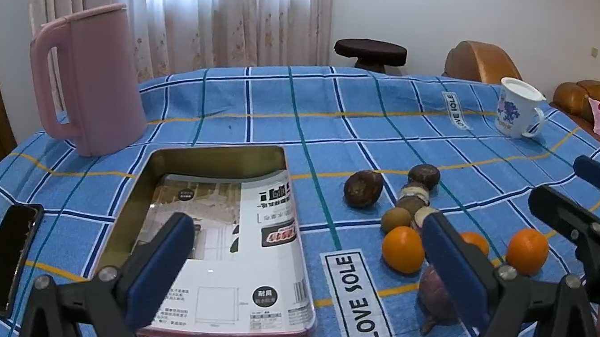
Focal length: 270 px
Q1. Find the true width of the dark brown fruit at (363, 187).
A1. 4.0 cm

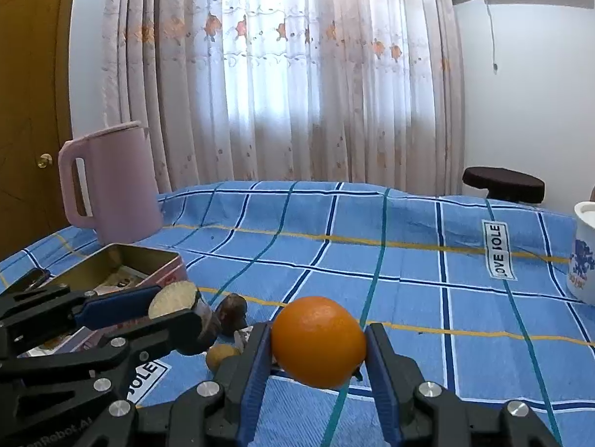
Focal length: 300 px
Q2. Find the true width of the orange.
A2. 3.7 cm

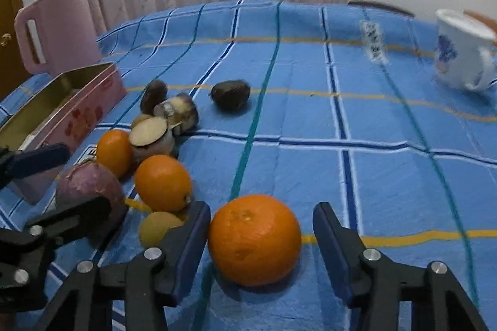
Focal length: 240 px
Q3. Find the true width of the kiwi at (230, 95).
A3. 3.6 cm

